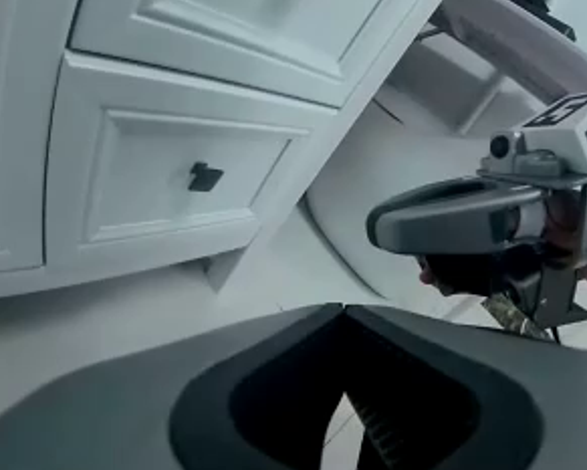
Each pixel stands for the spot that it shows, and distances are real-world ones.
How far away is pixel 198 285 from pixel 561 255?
57.8 centimetres

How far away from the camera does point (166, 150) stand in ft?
0.840

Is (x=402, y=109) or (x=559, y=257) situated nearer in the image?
(x=559, y=257)

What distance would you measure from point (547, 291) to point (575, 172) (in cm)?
8.0

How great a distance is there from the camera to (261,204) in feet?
1.421

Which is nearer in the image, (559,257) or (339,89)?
(559,257)

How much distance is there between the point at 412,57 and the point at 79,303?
4.301 feet

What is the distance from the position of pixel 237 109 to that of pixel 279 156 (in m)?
0.112

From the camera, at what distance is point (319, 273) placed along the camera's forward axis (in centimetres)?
81.4

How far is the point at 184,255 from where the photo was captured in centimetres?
41.9

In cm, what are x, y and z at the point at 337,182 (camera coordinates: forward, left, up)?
(83.7, -12.4, 14.5)

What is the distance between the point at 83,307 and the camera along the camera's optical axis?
457mm

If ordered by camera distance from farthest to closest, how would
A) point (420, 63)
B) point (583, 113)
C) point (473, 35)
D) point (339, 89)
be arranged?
point (420, 63) > point (473, 35) > point (339, 89) > point (583, 113)

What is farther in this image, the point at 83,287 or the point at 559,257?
the point at 83,287

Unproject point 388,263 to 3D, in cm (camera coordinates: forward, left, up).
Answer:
(80.0, -25.0, -8.1)

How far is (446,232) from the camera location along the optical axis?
0.153 m

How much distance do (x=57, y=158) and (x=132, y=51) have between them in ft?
0.324

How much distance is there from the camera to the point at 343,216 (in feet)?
2.799

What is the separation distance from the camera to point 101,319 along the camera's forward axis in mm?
465

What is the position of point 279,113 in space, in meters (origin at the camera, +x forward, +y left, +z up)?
(0.298, 0.017, 0.124)

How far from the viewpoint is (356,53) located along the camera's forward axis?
28.7 cm

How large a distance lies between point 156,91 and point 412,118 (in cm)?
63.3

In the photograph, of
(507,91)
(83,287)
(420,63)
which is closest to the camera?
(83,287)
